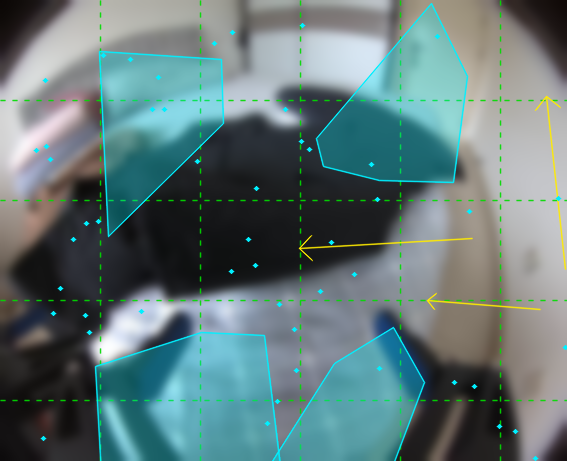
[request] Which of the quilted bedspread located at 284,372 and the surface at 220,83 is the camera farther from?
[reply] surface at 220,83
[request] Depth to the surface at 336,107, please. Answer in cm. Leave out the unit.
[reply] 50.3
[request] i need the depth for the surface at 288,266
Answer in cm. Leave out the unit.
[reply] 20.5
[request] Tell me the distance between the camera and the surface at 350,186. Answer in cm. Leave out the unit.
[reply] 28.9
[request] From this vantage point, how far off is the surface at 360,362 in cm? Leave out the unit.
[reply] 18.0
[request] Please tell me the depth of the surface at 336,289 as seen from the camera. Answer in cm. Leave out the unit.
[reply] 23.4
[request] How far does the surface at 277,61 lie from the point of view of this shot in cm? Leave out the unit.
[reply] 171.2
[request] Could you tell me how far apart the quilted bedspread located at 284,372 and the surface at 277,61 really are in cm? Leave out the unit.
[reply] 262.4
